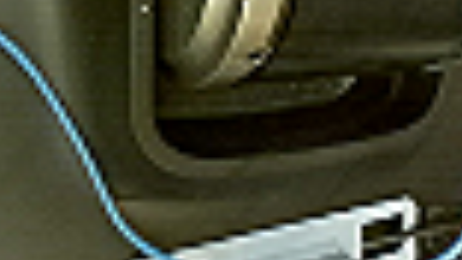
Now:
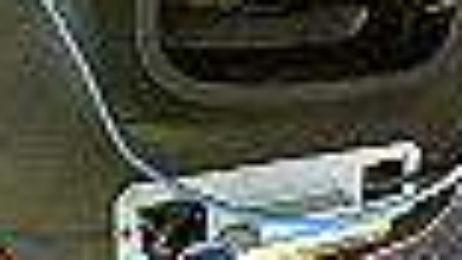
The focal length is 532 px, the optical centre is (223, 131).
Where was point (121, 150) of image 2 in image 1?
[120, 229]
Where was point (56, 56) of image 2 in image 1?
[56, 143]
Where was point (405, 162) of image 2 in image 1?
[404, 218]
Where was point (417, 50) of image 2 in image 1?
[407, 111]
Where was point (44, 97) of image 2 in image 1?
[41, 182]
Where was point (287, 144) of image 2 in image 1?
[283, 210]
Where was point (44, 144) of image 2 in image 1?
[42, 229]
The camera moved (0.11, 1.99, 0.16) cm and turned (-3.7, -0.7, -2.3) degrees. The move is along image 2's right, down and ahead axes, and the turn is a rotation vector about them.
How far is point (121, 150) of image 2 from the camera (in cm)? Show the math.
Same point in image 1: (120, 229)
Lens distortion: small
Corrected for the turn = (120, 229) rotated by (3.7, 0.7, 2.3) degrees = (125, 190)
Shift in y = 190 - 150 = 40 px
Pixels from centre = 190 - 131 = 59 px
Depth = (focal length × move down - pixels from centre × move ahead) / shift = (532 × 1.99 - 59 × 0.16) / 40 = (1058.68 - 9.44) / 40 = 1049.24 / 40 = 26.2 cm
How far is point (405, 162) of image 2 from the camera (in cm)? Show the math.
Same point in image 1: (404, 218)
Lens distortion: small
Corrected for the turn = (404, 218) rotated by (3.7, 0.7, 2.3) degrees = (407, 191)
Shift in y = 191 - 162 = 29 px
Pixels from centre = 191 - 131 = 60 px
Depth = (focal length × move down - pixels from centre × move ahead) / shift = (532 × 1.99 - 60 × 0.16) / 29 = (1058.68 - 9.6) / 29 = 1049.08 / 29 = 36.2 cm
